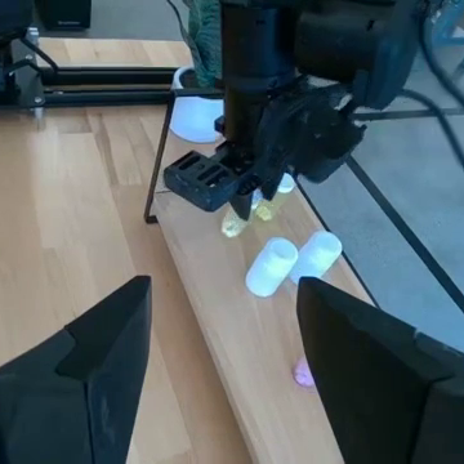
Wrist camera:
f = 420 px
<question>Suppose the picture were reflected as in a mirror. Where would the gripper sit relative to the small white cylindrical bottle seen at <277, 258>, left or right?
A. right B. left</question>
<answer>A</answer>
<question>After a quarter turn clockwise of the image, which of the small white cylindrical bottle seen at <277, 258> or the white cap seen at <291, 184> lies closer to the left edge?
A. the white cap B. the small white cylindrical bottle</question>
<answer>B</answer>
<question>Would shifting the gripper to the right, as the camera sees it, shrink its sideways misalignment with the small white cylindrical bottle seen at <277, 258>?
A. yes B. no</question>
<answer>A</answer>
